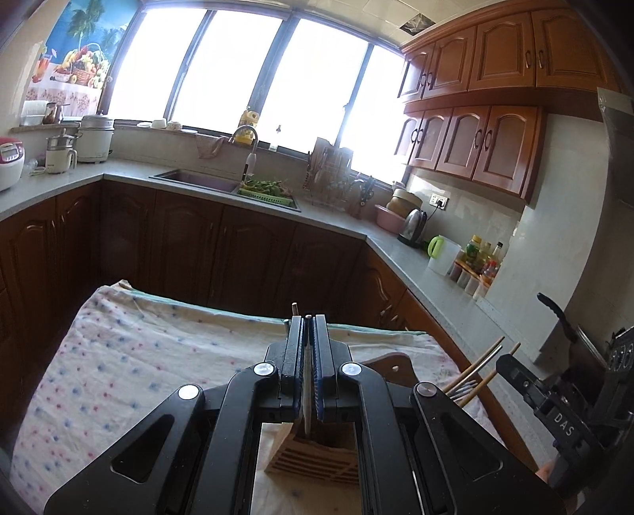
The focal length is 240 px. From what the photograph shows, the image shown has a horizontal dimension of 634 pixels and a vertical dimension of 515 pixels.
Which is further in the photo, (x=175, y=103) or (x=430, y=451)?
(x=175, y=103)

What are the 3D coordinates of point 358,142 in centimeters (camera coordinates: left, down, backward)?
(-40.9, -90.6, -171.0)

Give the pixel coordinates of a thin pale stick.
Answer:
(307, 399)

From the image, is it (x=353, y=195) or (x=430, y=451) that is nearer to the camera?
(x=430, y=451)

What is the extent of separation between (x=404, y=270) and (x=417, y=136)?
3.301ft

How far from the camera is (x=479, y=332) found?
22.71 inches

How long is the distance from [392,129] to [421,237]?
937mm

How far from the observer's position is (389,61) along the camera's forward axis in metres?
1.43

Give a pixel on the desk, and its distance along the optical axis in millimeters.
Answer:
(130, 349), 281 millimeters

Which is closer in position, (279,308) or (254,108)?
(279,308)

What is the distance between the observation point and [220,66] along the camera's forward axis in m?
1.33

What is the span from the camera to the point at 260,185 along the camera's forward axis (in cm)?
123.9

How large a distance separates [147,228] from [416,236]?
1461mm

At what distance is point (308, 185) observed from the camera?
1453 millimetres

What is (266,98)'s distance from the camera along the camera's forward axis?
1.49 m

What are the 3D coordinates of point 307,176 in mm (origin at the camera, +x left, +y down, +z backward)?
(-13, -507, -1429)

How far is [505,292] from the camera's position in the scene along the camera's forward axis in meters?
0.68

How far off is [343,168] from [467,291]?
1001mm

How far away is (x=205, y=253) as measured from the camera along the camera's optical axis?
1145 millimetres
